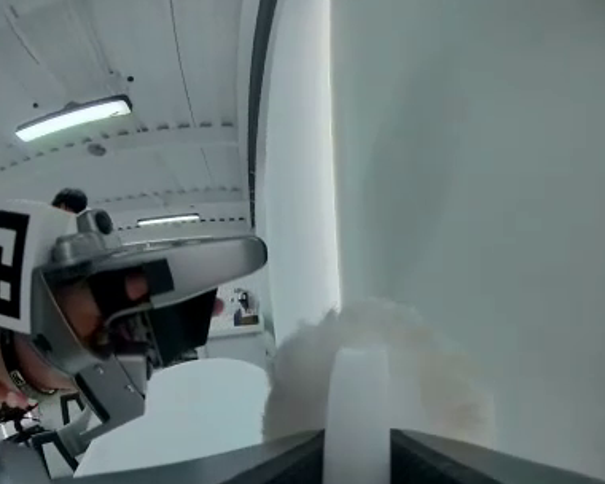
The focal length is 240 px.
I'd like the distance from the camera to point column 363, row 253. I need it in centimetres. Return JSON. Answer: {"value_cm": 50.7}
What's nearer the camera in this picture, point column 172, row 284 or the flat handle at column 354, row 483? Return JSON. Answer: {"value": "flat handle at column 354, row 483"}
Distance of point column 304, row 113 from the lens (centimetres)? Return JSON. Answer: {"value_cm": 75.9}
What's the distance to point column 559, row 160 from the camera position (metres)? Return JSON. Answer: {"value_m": 0.120}
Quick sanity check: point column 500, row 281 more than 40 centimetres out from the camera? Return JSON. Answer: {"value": false}
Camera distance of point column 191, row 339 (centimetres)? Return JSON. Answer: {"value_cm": 16.6}
